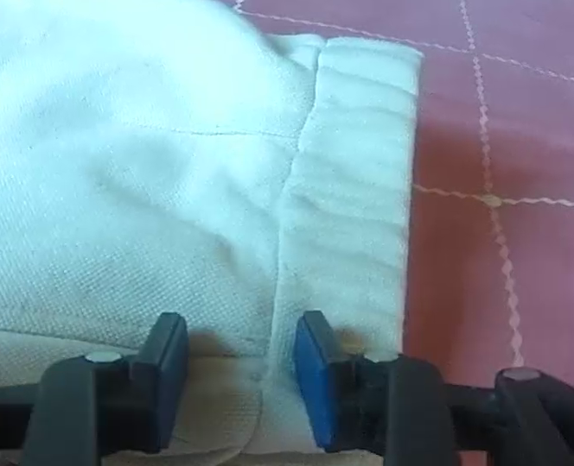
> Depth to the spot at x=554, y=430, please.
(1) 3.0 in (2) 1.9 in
1
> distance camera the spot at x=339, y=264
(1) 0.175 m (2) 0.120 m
1
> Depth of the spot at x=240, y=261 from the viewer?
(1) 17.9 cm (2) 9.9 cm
1
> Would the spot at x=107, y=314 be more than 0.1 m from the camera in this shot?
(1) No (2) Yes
2
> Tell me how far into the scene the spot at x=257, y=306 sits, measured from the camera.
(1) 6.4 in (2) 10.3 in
1
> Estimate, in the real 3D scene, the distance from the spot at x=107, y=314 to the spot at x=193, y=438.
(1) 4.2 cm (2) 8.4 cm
1
